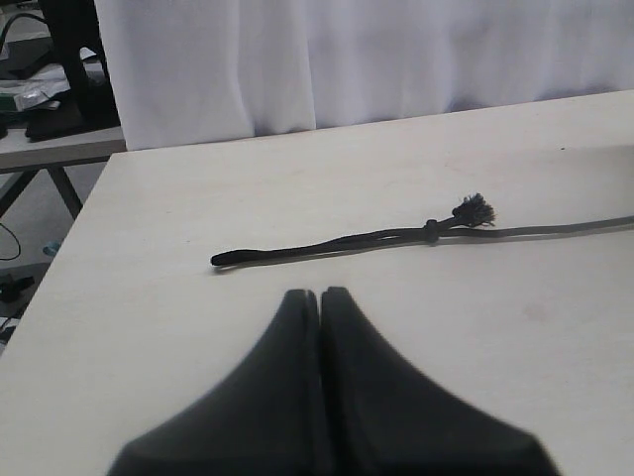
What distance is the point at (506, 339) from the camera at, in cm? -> 35cm
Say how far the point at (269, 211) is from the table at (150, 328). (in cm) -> 18cm
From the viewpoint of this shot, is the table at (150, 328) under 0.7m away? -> yes
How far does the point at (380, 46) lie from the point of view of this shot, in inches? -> 25in
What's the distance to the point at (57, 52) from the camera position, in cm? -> 71cm
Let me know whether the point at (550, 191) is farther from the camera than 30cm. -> yes
